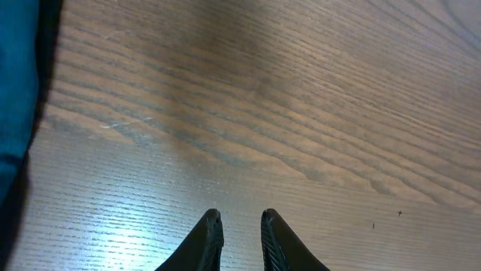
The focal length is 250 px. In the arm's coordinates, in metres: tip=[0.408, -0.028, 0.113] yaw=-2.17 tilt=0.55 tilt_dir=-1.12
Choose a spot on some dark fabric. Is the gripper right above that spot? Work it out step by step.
Dark fabric: at (22, 17)
Where the gripper would land: (200, 176)
Error right in the image ≈ -0.117 m
Error up in the image ≈ 0.108 m
Image right, in the arm's axes = (cos(yaw), sin(yaw)) = (cos(-2.17), sin(-2.17)) = (-0.564, -0.826)
Image up, in the arm's axes = (-sin(yaw), cos(yaw)) = (0.826, -0.564)
Move = error right * image right + error up * image up = -0.117 * (-0.564, -0.826) + 0.108 * (0.826, -0.564) = (0.155, 0.036) m
Goal = tip + move = (0.408, -0.028) + (0.155, 0.036) = (0.563, 0.008) m
Length of the move = sqrt(0.155^2 + 0.036^2) = 0.159 m
Lined up (within 0.02 m)? 0.159 >= 0.02, so no
